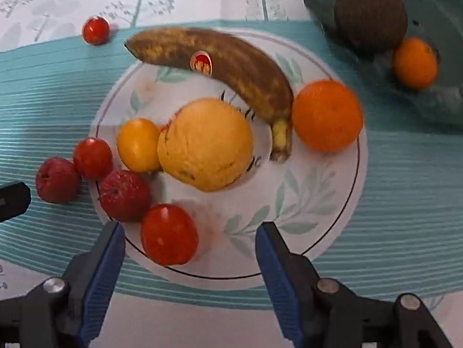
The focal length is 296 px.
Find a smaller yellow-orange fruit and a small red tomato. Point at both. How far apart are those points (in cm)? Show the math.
Smaller yellow-orange fruit: at (137, 143), depth ≈ 18.2 cm
Small red tomato: at (95, 29), depth ≈ 24.9 cm
Difference in the image plane ≈ 12.2 cm
Depth difference = 24.9 - 18.2 = 6.7 cm
Total distance = √(difference in the image plane² + depth difference²) = √(12.2² + 6.7²) = 13.9 cm
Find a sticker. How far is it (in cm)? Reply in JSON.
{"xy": [201, 63], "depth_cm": 20.5}
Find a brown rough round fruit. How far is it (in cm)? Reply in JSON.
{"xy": [370, 14], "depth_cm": 16.2}
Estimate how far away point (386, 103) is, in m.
0.19
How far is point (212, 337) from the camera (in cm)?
15.1
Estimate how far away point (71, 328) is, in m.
0.06
